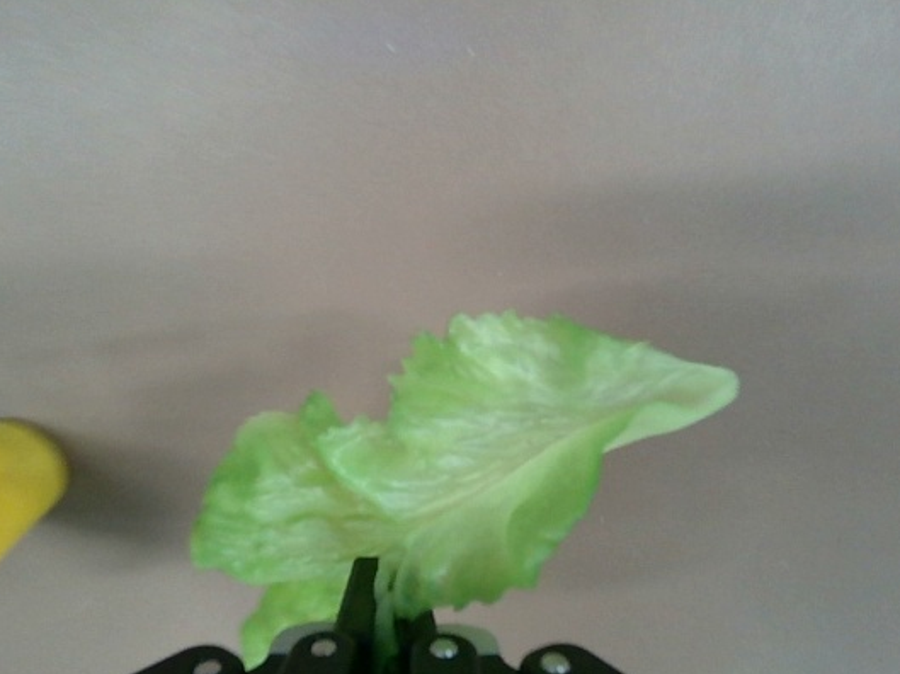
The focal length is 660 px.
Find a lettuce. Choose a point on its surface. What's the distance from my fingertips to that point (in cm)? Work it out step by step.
Where the fingertips would meet: pixel (396, 600), depth ≈ 16.4 cm
Lettuce: pixel (460, 489), depth ≈ 16.1 cm
Forward = object depth − fingertip depth = 16.1 − 16.4 = -0.3 cm
Right of the fingertips ≈ 1.6 cm
Down from the fingertips ≈ -2.8 cm
Distance = √(forward² + right² + down²) = √((-0.3)² + 1.6² + (-2.8)²) = 3.2 cm
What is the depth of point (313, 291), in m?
0.261
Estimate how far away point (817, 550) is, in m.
0.309
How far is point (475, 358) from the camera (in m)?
0.170
